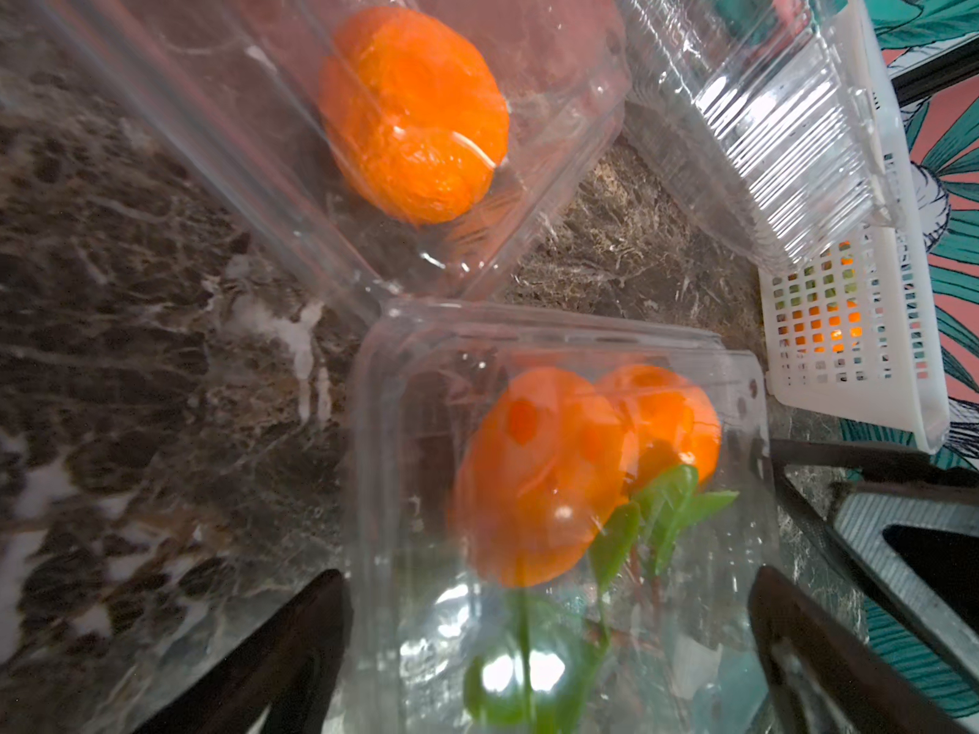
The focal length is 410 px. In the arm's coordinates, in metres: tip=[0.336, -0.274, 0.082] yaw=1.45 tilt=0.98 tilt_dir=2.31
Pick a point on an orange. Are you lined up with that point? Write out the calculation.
Orange: at (410, 98)
Going straight down, the gripper lands at: (412, 545)
Offset right in the image ≈ -0.035 m
Offset up in the image ≈ 0.111 m
Image right, in the arm's axes = (cos(yaw), sin(yaw)) = (cos(1.45), sin(1.45)) = (0.121, 0.993)
Image up, in the arm's axes = (-sin(yaw), cos(yaw)) = (-0.993, 0.121)
Move = offset right * image right + offset up * image up = -0.035 * (0.121, 0.993) + 0.111 * (-0.993, 0.121) = (-0.114, -0.021) m
New position = tip + move = (0.336, -0.274) + (-0.114, -0.021) = (0.222, -0.295) m
Length of the move = sqrt((-0.114)^2 + (-0.021)^2) = 0.116 m
Lined up (within 0.02 m)? 0.116 >= 0.02, so no
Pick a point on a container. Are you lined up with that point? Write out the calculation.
Container: at (215, 67)
Going straight down, the gripper lands at: (412, 545)
Offset right in the image ≈ -0.071 m
Offset up in the image ≈ 0.130 m
Image right, in the arm's axes = (cos(yaw), sin(yaw)) = (cos(1.45), sin(1.45)) = (0.121, 0.993)
Image up, in the arm's axes = (-sin(yaw), cos(yaw)) = (-0.993, 0.121)
Move = offset right * image right + offset up * image up = -0.071 * (0.121, 0.993) + 0.130 * (-0.993, 0.121) = (-0.138, -0.055) m
New position = tip + move = (0.336, -0.274) + (-0.138, -0.055) = (0.198, -0.329) m
Length of the move = sqrt((-0.138)^2 + (-0.055)^2) = 0.149 m
Lined up (within 0.02 m)? 0.149 >= 0.02, so no
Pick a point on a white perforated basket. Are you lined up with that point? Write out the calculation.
White perforated basket: at (855, 360)
Going straight down, the gripper lands at: (412, 545)
Offset right in the image ≈ 0.310 m
Offset up in the image ≈ 0.092 m
Image right, in the arm's axes = (cos(yaw), sin(yaw)) = (cos(1.45), sin(1.45)) = (0.121, 0.993)
Image up, in the arm's axes = (-sin(yaw), cos(yaw)) = (-0.993, 0.121)
Move = offset right * image right + offset up * image up = 0.310 * (0.121, 0.993) + 0.092 * (-0.993, 0.121) = (-0.054, 0.319) m
New position = tip + move = (0.336, -0.274) + (-0.054, 0.319) = (0.282, 0.045) m
Length of the move = sqrt((-0.054)^2 + 0.319^2) = 0.324 m
Lined up (within 0.02 m)? 0.324 >= 0.02, so no
